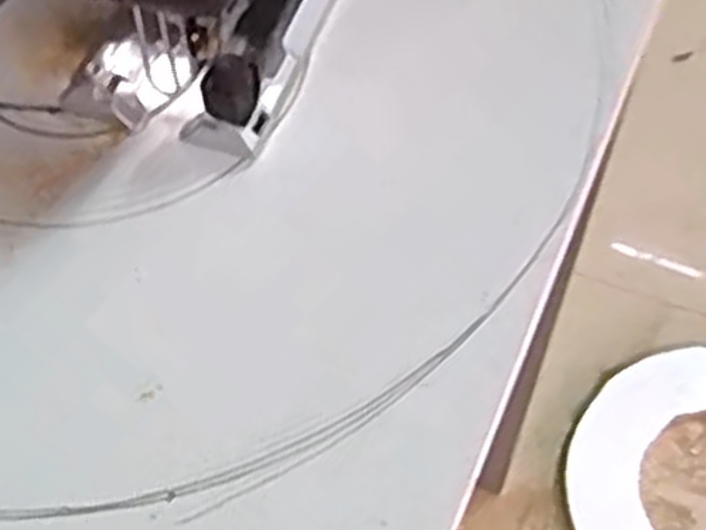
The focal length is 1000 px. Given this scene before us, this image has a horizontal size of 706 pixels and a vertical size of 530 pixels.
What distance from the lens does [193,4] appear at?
1.049 feet

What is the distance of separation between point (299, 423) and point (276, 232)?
7.4cm

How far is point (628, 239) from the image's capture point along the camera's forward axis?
126.1 cm

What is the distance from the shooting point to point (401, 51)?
1.281ft

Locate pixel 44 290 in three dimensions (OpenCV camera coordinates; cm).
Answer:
(-10.4, 0.9, 33.4)

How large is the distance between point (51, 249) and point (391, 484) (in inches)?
5.63

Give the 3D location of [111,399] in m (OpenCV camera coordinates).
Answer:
(-0.077, 0.042, 0.311)

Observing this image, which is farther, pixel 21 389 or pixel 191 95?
pixel 191 95

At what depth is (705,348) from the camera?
3.839 ft

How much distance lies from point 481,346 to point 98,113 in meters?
0.166

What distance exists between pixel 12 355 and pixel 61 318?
0.065 feet

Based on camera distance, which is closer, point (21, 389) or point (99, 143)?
point (21, 389)

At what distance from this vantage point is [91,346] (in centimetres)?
32.1

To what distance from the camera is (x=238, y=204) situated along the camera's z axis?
0.354 meters

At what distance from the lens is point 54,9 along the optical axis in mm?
404

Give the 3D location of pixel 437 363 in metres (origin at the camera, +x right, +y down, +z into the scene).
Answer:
(0.027, 0.031, 0.315)

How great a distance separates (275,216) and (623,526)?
822mm

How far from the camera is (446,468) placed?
0.295 metres

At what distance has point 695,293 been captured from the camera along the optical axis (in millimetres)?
1217
